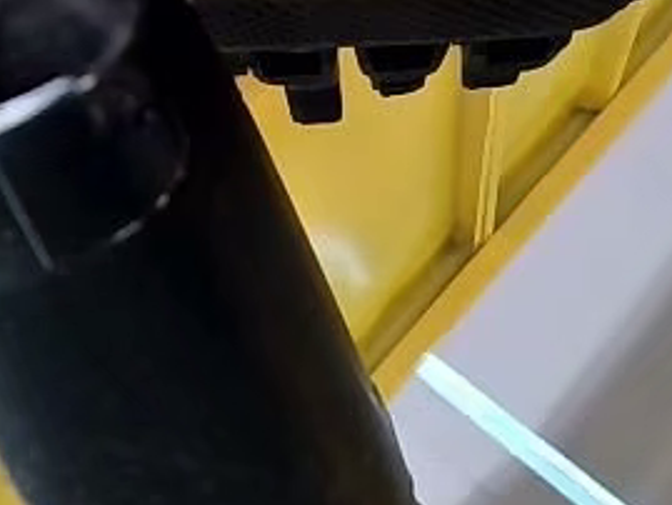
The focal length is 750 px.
Prompt: Guess how far the spot at pixel x=241, y=33 is from the lens. Use inches. Use a full sentence.
Response: The spot at pixel x=241, y=33 has a depth from the camera of 2.8 inches.

Prompt: If you stretched a string from the spot at pixel x=266, y=166 straight to the spot at pixel x=18, y=123, how long would it be? Use inches. Use a full sentence.
Response: The distance from the spot at pixel x=266, y=166 to the spot at pixel x=18, y=123 is 0.8 inches.

Prompt: What distance separates the spot at pixel x=331, y=311 from the spot at pixel x=241, y=33? Use inches. Use a full sentence.
Response: Between the spot at pixel x=331, y=311 and the spot at pixel x=241, y=33, the distance is 1.1 inches.

Prompt: Quick one: depth of the spot at pixel x=151, y=203? Use inches. Use a full sentence.
Response: The distance from the camera to the spot at pixel x=151, y=203 is 2.2 inches.

Prompt: the depth at the spot at pixel x=88, y=388? Use inches. Use a full sentence.
Response: From the lens, the spot at pixel x=88, y=388 is about 2.3 inches away.

Prompt: How long would a straight line from the spot at pixel x=151, y=203 to the spot at pixel x=66, y=66 be? Use inches. Use a full sentence.
Response: The spot at pixel x=151, y=203 and the spot at pixel x=66, y=66 sit about 0.5 inches from each other.

